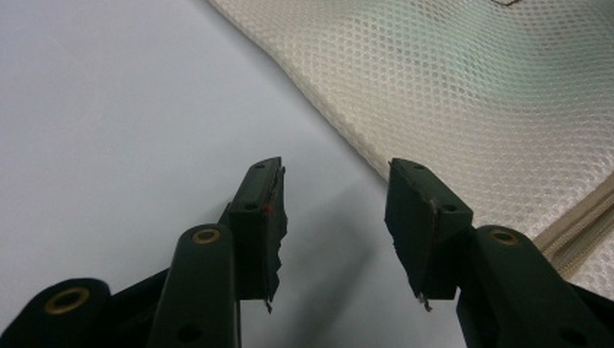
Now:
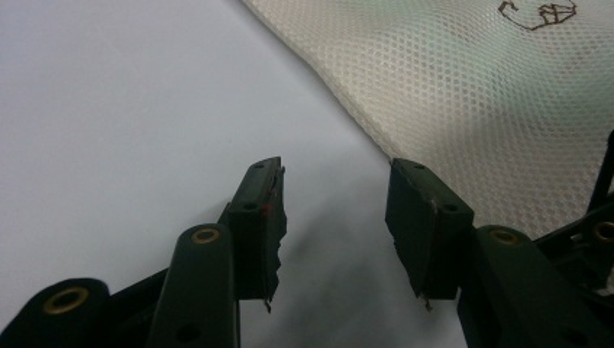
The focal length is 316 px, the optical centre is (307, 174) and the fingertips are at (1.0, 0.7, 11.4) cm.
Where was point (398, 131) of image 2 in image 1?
[364, 121]
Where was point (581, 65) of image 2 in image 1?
[559, 41]
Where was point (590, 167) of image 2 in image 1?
[566, 149]
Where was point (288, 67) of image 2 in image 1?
[249, 60]
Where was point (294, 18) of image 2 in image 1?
[253, 7]
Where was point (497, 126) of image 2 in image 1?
[471, 110]
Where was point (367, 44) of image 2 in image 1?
[328, 30]
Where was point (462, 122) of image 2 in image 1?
[433, 107]
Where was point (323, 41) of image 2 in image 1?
[282, 30]
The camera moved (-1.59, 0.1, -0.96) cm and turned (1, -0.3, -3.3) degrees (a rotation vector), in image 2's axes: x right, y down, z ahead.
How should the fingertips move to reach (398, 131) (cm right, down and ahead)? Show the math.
Match in image 1: (364, 121)
Lens distortion: small
With the camera's turn undone = (364, 121) rotated by (-1, 0.3, 3.3) degrees = (368, 130)
Shift in x = 368 - 398 = -30 px
Pixels from centre = 368 - 307 = 61 px
Depth = (focal length * move right - pixels from centre * move ahead) / shift = (316 * (-1.59) - 61 * (-0.96)) / (-30) = (-502.44 - (-58.56)) / (-30) = -443.88 / (-30) = 14.8 cm
Right of the camera = (x - centre x) * depth / focal length = (398 - 307) * 14.8 / 316 = 4.3 cm
Down from the camera = (y - centre y) * depth / focal length = (131 - 174) * 14.8 / 316 = -2.0 cm
Offset = (right, down, depth) - fingertips = (4.3, -2.0, 14.8) - (1.0, 0.7, 11.4) = (3.3, -2.7, 3.4) cm
Would closing now pinch that exact spot? no
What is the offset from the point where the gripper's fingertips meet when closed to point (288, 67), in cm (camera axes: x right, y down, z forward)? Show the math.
Match in image 1: (249, 60)
Lens distortion: small
With the camera's turn undone = (249, 60) rotated by (-1, 0.3, 3.3) degrees = (258, 63)
Shift in x = 258 - 288 = -30 px
Pixels from centre = 258 - 307 = -49 px
Depth = (focal length * move right - pixels from centre * move ahead) / shift = (316 * (-1.59) - (-49) * (-0.96)) / (-30) = (-502.44 - 47.04) / (-30) = -549.48 / (-30) = 18.3 cm
Right of the camera = (x - centre x) * depth / focal length = (288 - 307) * 18.3 / 316 = -1.1 cm
Down from the camera = (y - centre y) * depth / focal length = (67 - 174) * 18.3 / 316 = -6.2 cm
Offset = (right, down, depth) - fingertips = (-1.1, -6.2, 18.3) - (1.0, 0.7, 11.4) = (-2.1, -6.9, 6.9) cm
Would closing now pinch that exact spot? no
